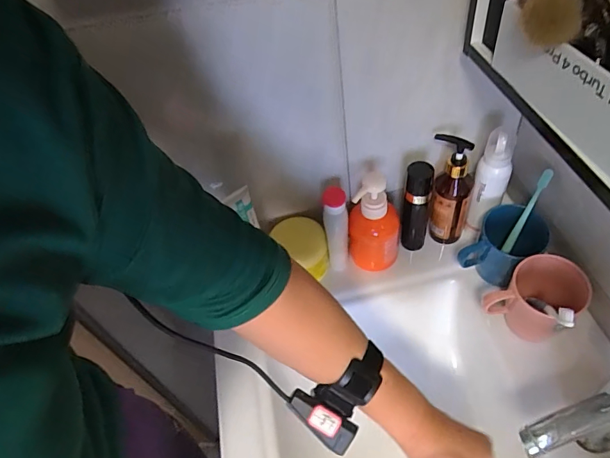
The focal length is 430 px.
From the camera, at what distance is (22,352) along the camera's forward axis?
196 millimetres

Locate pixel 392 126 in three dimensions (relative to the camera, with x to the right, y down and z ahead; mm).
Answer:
(125, -146, 608)

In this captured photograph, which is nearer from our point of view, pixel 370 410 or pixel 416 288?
pixel 370 410

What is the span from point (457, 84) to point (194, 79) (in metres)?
0.321

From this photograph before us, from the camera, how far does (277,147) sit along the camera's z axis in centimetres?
54.4

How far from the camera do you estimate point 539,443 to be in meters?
0.384

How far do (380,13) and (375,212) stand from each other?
0.236 m

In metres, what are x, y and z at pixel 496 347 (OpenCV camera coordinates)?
(0.264, 0.163, 0.575)

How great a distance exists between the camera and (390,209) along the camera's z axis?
59.8 cm

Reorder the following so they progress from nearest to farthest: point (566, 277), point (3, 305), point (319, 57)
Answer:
point (3, 305) → point (319, 57) → point (566, 277)

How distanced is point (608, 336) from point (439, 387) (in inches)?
8.72

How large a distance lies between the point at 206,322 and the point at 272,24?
0.294 meters

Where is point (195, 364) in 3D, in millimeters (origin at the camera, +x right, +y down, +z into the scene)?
(-210, 261, 845)

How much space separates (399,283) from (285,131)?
27.9 cm

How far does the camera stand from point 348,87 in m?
0.582

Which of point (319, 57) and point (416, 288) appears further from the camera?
point (416, 288)

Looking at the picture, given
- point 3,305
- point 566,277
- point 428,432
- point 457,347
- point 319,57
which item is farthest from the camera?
point 457,347

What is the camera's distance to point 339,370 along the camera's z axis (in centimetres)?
39.5

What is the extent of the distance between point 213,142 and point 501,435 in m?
0.524

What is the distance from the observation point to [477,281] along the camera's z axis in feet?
2.000

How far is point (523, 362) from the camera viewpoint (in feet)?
1.814

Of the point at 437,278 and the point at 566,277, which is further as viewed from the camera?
the point at 437,278

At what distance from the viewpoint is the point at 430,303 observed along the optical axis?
61.6 centimetres
